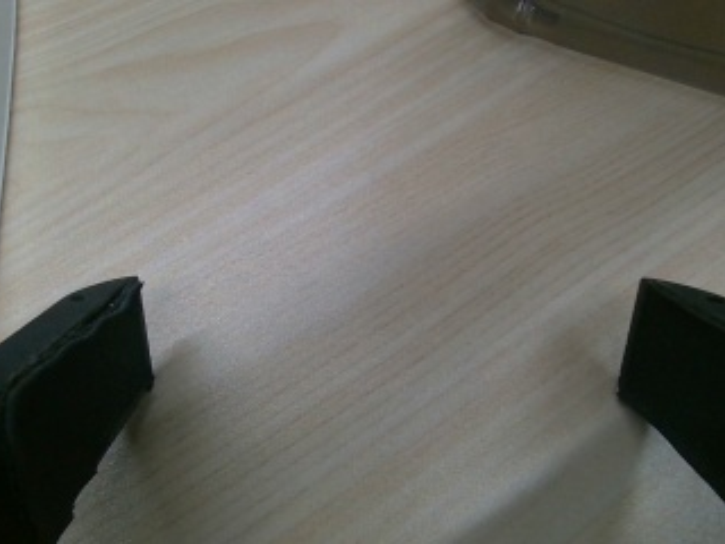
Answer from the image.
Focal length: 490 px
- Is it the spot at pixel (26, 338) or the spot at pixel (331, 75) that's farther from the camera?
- That's the spot at pixel (331, 75).
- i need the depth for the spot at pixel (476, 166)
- Looks like 12.4 centimetres.
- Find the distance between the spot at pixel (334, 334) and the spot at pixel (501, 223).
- ~4.8 centimetres
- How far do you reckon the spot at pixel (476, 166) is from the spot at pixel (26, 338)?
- It comes to 10.1 centimetres.
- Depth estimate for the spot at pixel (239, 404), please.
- Approximately 9.7 centimetres.
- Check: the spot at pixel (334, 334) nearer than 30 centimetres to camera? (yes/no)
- Yes
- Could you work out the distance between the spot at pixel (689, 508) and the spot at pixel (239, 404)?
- Approximately 8.7 centimetres.
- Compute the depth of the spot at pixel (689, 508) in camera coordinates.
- That's 9.2 centimetres.
